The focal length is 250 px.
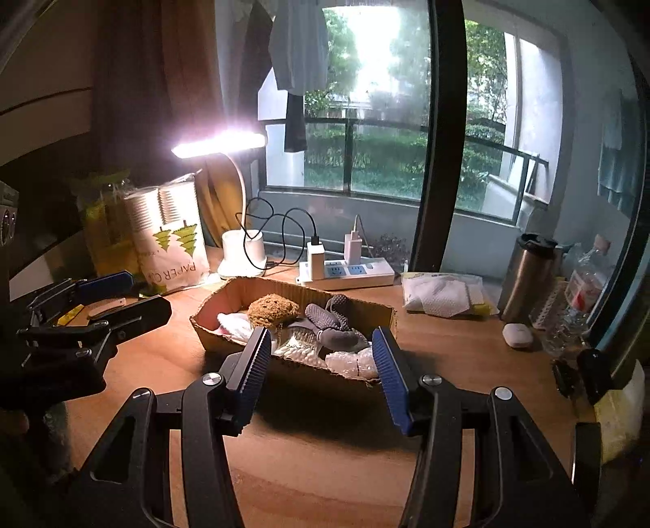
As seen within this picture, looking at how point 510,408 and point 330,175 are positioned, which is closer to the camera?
point 510,408

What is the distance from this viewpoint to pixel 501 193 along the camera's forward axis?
1.45 m

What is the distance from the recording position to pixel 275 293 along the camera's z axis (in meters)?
0.39

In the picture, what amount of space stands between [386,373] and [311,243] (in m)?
0.38

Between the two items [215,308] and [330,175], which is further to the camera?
[330,175]

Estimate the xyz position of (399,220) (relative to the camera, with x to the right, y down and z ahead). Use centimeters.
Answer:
(19.7, -11.3, 60.7)

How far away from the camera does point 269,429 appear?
0.24 m

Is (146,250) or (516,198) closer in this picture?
(146,250)

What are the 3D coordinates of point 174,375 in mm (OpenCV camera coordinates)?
(-210, 157, 287)

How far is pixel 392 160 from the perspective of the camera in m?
0.54

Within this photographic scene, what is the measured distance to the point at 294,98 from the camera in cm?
50.9

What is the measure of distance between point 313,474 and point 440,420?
0.23 meters

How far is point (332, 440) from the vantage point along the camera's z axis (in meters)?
0.23

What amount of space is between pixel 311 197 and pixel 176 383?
51.5cm

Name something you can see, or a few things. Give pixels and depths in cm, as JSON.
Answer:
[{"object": "sponge", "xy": [273, 309], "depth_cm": 33.3}, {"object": "power strip", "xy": [349, 274], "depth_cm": 48.8}]

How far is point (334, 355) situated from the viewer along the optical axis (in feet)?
0.88

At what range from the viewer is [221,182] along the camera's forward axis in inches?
19.48

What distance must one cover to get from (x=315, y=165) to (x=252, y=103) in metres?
0.23
